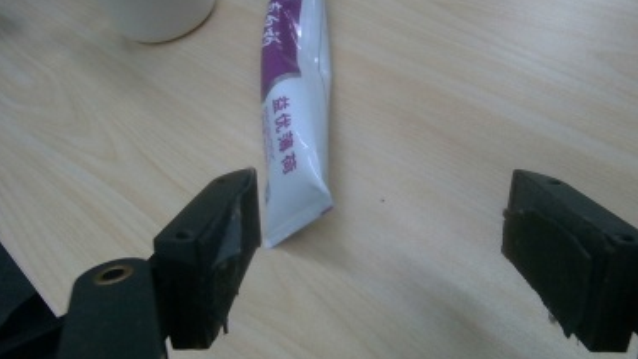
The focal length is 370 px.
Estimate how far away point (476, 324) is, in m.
0.136
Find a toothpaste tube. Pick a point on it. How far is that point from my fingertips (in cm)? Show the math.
Where the fingertips would meet: pixel (377, 187), depth ≈ 11.2 cm
Toothpaste tube: pixel (295, 51), depth ≈ 18.6 cm
Forward = object depth - fingertip depth = 18.6 - 11.2 = 7.4 cm
Right of the fingertips ≈ -3.5 cm
Down from the fingertips ≈ -6.4 cm
Distance = √(forward² + right² + down²) = √(7.4² + (-3.5)² + (-6.4)²) = 10.4 cm
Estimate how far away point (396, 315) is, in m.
0.141
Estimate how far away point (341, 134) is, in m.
0.189
